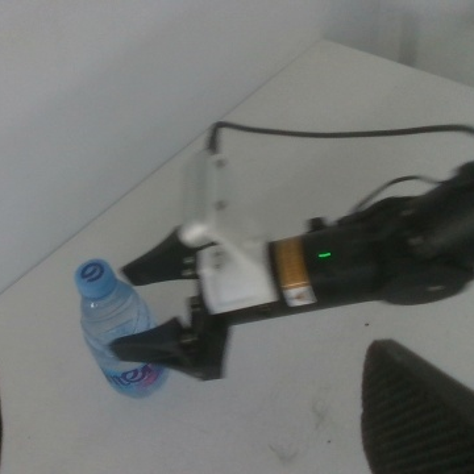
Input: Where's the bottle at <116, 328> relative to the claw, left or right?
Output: left
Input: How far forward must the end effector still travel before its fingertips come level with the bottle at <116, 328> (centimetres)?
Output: 33.1 cm
